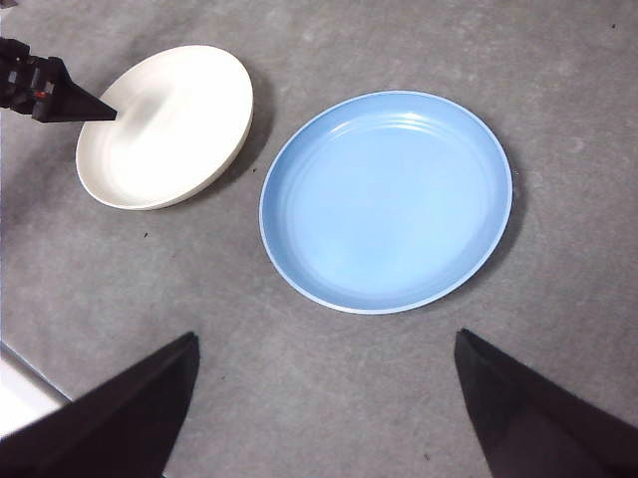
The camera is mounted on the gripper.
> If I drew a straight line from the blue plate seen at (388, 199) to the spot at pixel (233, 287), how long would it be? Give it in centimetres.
Roughly 15.1 cm.
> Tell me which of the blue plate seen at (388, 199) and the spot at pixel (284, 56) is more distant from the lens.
The spot at pixel (284, 56).
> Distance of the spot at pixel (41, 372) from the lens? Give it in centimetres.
Roughly 40.0 cm.
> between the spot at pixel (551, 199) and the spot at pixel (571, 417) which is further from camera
The spot at pixel (551, 199).
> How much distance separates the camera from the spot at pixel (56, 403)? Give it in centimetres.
Roughly 38.3 cm.
